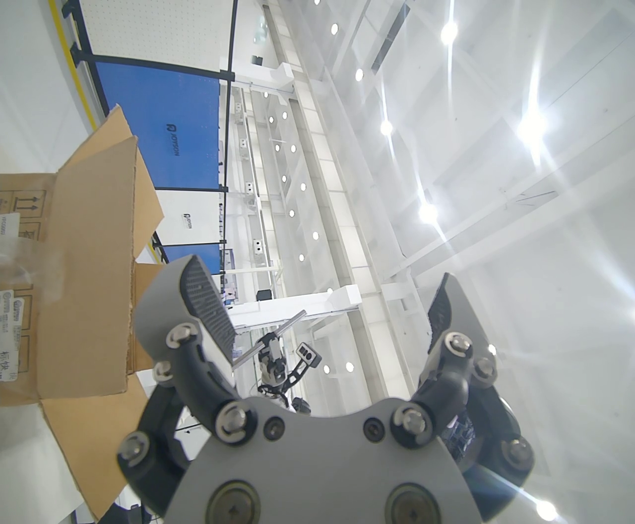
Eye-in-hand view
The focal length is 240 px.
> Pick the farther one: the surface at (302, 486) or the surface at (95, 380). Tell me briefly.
That's the surface at (95, 380).
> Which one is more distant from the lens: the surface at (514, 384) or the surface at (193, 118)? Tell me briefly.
Farther: the surface at (514, 384)
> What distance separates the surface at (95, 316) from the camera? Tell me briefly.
Looks like 0.18 m.
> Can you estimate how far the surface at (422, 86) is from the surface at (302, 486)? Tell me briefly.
5.48 m
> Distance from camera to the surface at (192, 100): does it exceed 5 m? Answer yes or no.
no
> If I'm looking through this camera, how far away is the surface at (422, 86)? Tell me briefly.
It's about 4.12 m away.
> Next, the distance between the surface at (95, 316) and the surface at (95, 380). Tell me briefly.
Best guess: 0.05 m.
